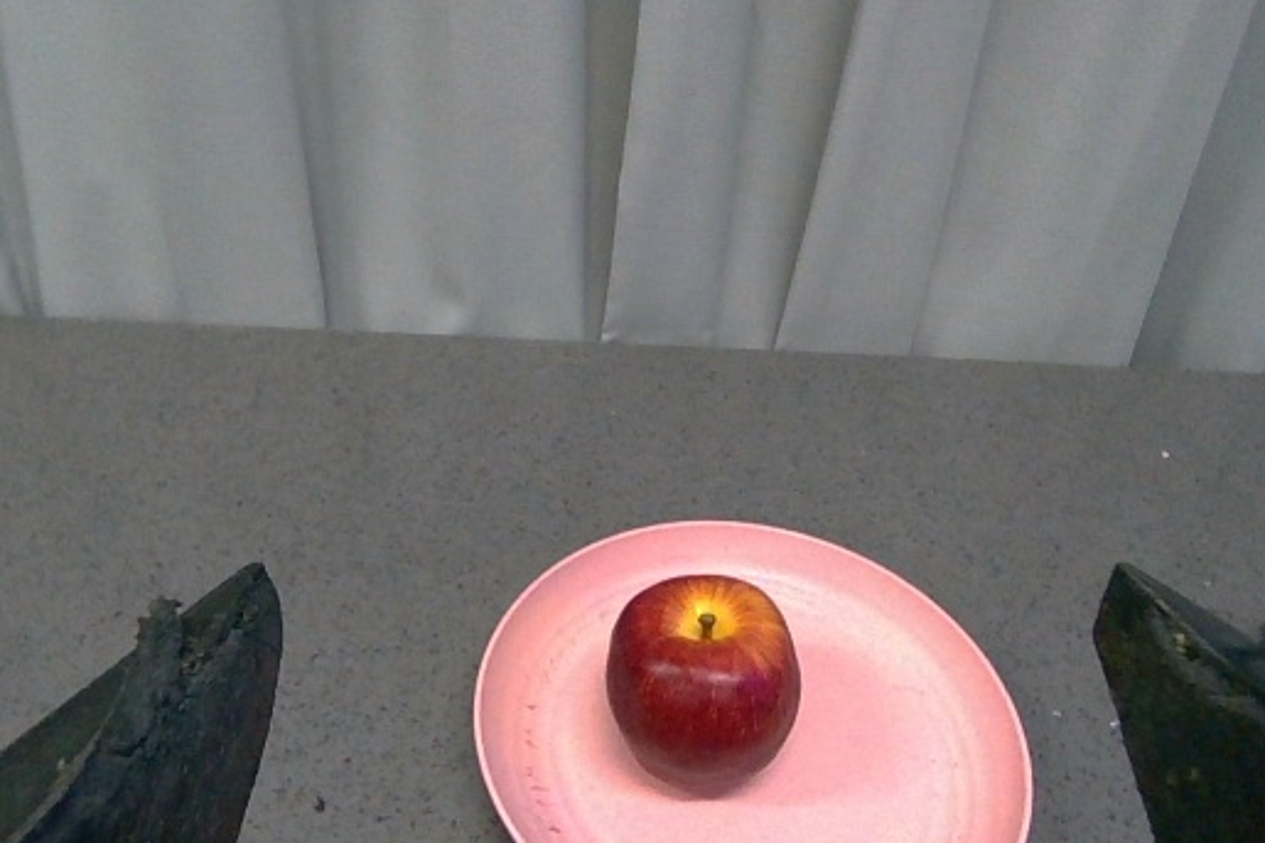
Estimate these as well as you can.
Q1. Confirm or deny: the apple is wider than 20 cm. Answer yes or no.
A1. no

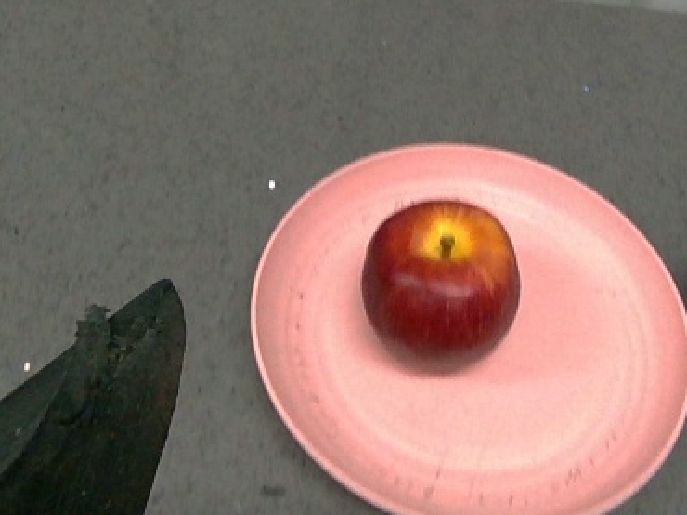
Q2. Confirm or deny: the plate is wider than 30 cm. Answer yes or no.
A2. no

